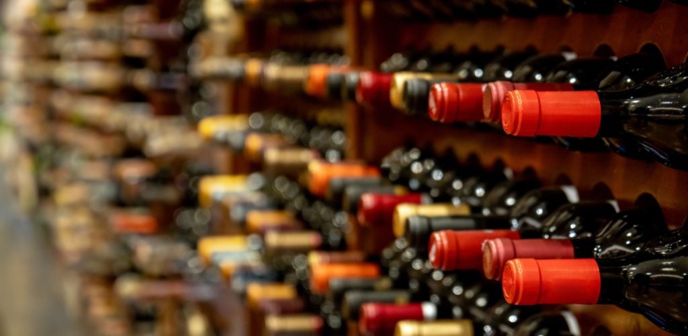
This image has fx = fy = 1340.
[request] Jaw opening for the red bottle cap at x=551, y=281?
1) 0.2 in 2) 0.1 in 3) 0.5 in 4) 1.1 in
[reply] 4) 1.1 in
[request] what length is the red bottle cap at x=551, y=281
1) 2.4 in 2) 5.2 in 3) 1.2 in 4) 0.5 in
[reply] 1) 2.4 in
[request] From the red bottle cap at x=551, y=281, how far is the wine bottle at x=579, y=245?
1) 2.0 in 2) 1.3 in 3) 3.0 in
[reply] 3) 3.0 in
